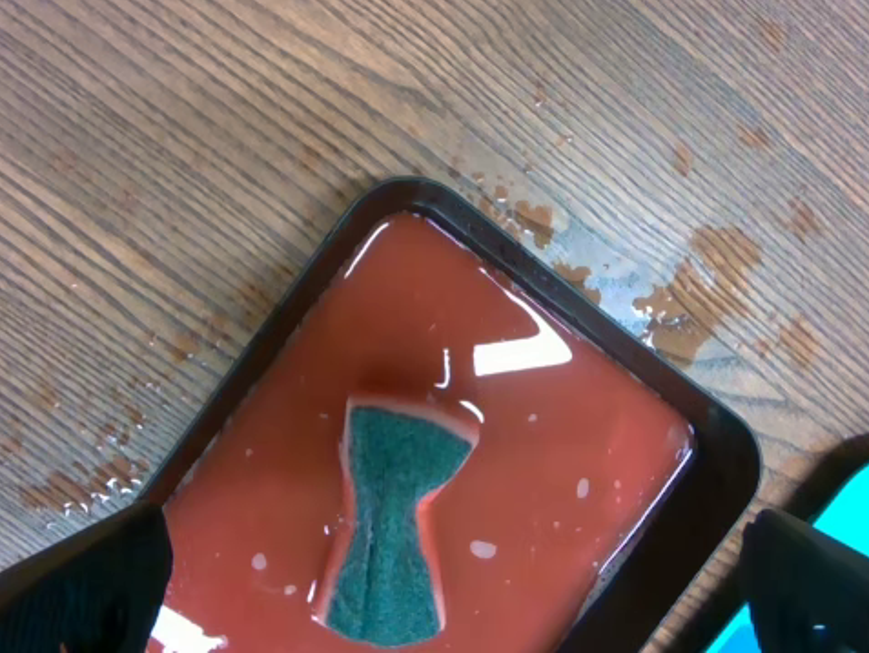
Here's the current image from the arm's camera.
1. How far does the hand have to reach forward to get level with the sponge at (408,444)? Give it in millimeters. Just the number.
109
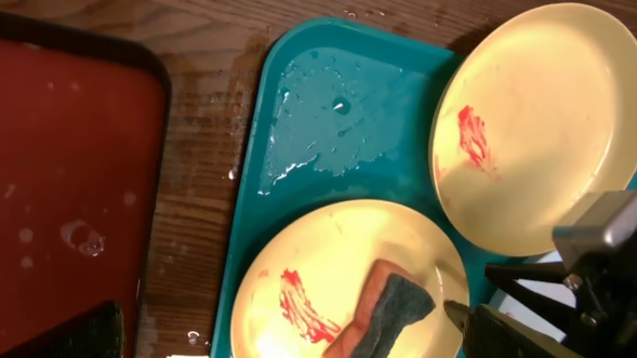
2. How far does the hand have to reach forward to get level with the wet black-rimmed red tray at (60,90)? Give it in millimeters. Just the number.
152
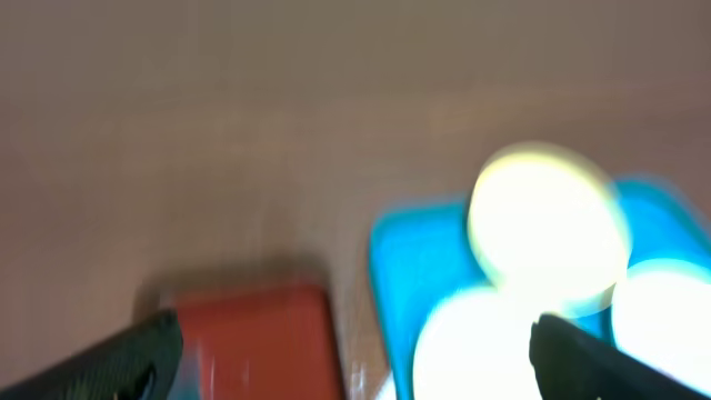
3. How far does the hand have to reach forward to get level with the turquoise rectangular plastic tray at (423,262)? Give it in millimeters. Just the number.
284
